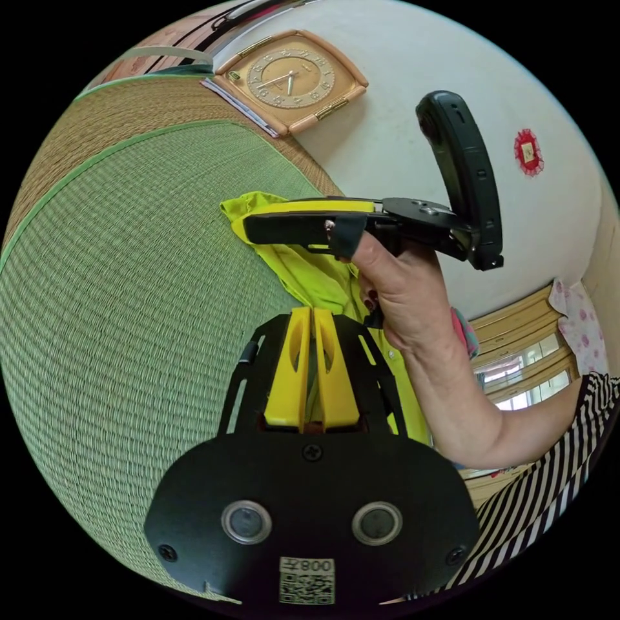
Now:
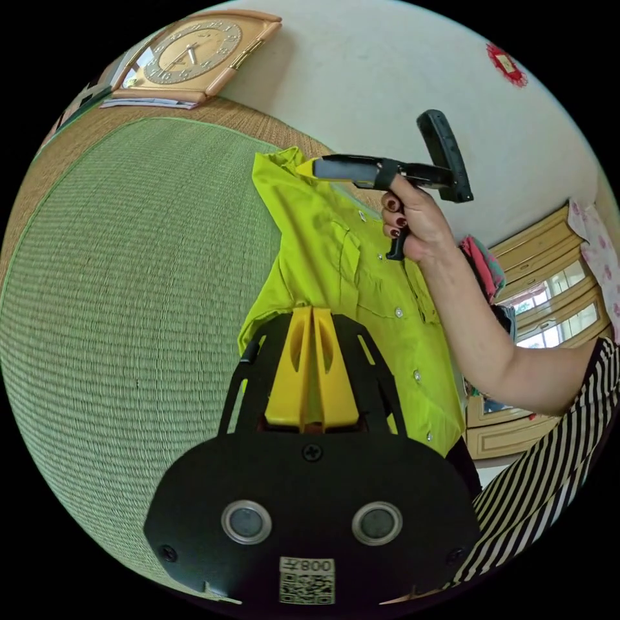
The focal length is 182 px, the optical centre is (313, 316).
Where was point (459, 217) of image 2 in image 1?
[448, 289]
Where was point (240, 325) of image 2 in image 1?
hidden
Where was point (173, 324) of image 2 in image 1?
[272, 300]
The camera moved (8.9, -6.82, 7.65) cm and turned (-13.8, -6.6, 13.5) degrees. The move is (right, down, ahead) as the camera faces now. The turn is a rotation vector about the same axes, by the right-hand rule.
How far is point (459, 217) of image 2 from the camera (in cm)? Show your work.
Match in image 1: (448, 289)
Lens distortion: too large to triangulate
Depth ≈ 96.1 cm
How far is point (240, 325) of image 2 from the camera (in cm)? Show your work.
Match in image 1: hidden, so can't triangulate
Depth ≈ 17.3 cm
